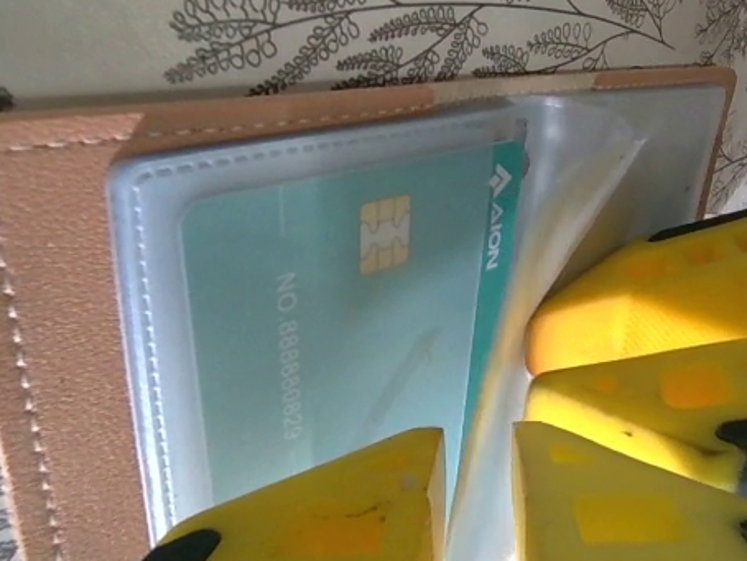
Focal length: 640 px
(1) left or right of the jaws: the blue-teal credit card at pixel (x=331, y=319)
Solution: left
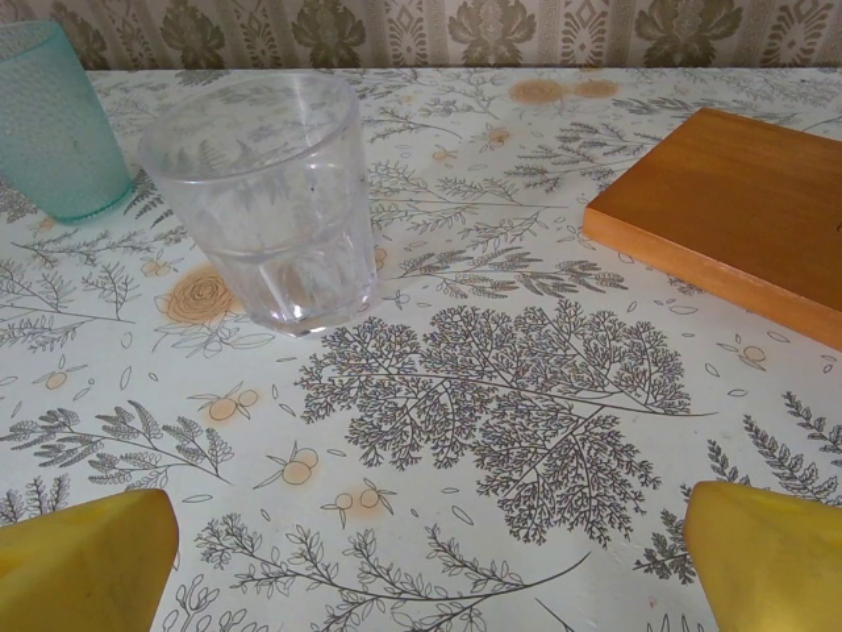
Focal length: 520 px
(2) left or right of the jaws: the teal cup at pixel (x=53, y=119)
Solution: left
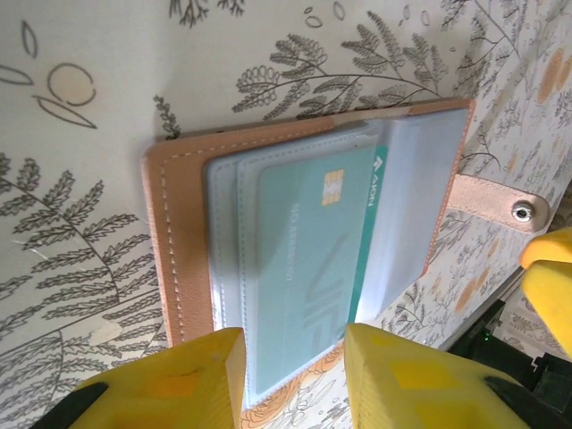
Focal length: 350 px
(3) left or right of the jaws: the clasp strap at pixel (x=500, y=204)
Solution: right
